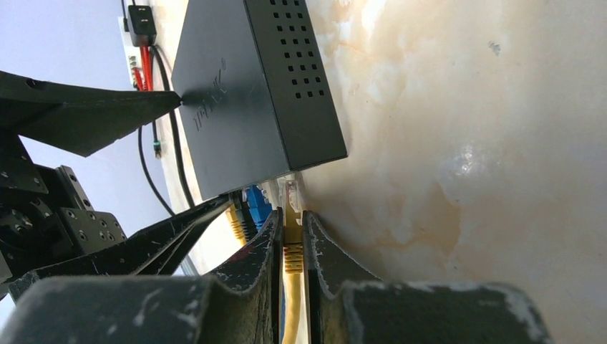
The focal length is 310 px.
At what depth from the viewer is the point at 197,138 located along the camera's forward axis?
0.682ft

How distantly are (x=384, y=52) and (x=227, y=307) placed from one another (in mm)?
82

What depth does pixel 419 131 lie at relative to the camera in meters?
0.086

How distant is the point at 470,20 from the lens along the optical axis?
2.68 inches

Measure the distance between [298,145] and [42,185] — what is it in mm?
148

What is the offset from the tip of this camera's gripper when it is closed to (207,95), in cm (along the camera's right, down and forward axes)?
(-4.8, -6.3, 1.7)

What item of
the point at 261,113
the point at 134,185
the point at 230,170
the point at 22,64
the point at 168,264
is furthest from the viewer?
the point at 134,185

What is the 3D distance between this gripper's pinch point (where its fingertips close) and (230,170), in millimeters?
43

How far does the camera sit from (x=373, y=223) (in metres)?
0.112

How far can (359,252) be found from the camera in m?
0.124

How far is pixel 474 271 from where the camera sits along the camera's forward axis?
8.1 cm

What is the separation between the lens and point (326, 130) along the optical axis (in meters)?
0.112

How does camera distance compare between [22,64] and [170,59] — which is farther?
[22,64]

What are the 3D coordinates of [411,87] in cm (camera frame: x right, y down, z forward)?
(3.0, -2.4, 8.5)

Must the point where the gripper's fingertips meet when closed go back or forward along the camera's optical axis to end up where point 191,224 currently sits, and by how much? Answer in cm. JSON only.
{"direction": "forward", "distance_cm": 3.0}

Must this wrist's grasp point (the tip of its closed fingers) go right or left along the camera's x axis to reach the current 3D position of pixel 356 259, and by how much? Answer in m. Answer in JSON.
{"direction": "right", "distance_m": 0.025}

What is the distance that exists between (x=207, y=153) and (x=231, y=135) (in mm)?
55

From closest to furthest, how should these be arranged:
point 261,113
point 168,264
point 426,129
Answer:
point 426,129
point 261,113
point 168,264

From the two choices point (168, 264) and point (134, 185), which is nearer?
point (168, 264)

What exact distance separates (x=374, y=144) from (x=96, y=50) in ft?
2.404

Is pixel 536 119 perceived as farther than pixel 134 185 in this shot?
No

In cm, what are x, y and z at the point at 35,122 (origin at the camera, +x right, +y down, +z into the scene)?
(-14.6, -2.8, 16.6)

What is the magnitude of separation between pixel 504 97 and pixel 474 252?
39 millimetres

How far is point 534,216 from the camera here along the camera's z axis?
0.066 m

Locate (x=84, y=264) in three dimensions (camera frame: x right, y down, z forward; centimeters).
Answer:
(-9.4, 3.9, 13.1)

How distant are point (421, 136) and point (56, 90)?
0.191 meters

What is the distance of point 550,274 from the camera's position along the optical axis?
65 millimetres
